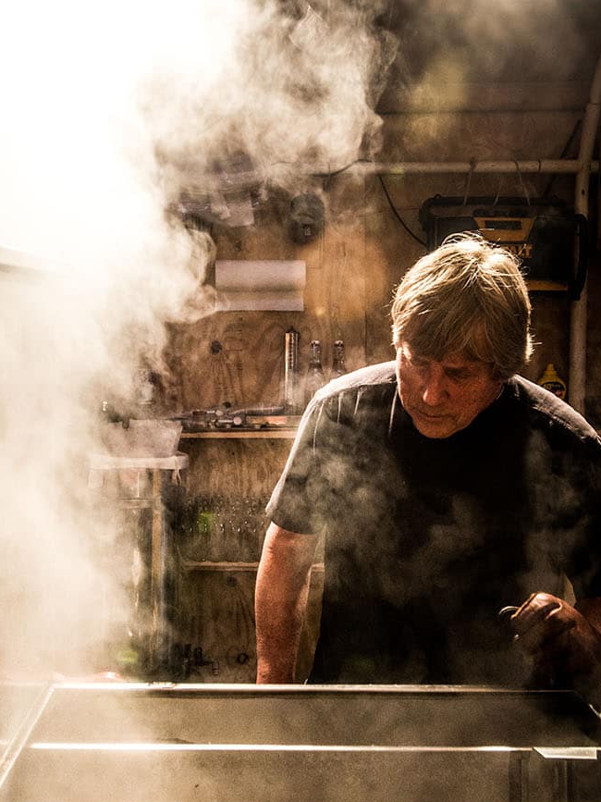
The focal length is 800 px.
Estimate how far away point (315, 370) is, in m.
4.500
